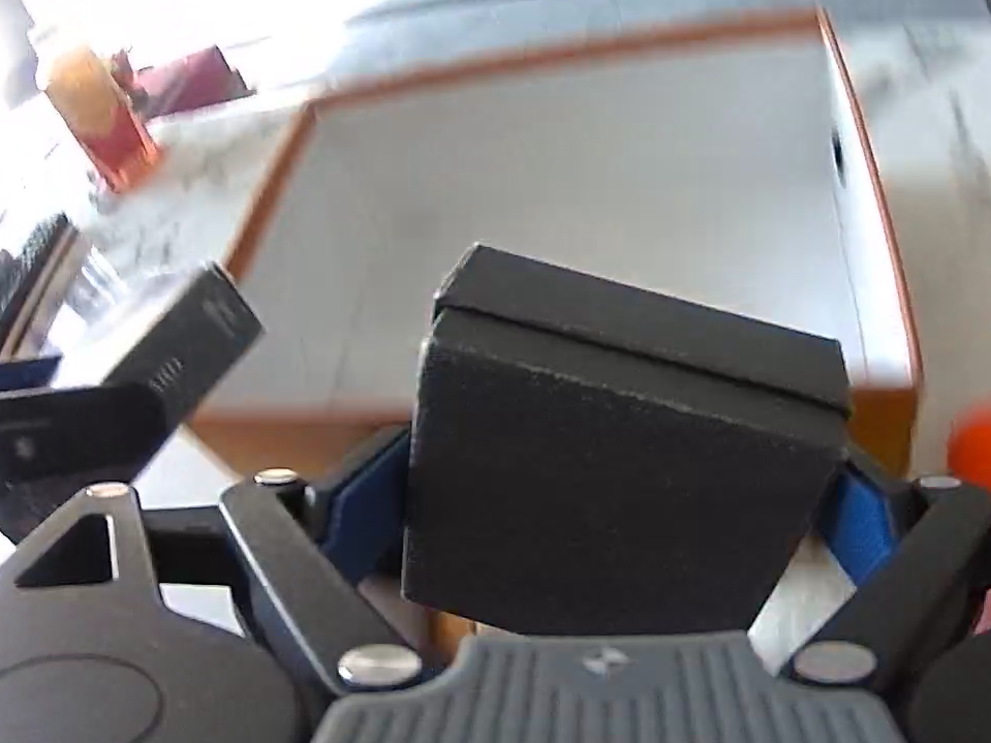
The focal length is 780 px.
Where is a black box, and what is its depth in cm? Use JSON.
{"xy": [624, 461], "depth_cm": 10.9}
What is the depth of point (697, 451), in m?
0.107
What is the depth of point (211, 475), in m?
0.407
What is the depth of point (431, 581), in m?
0.123
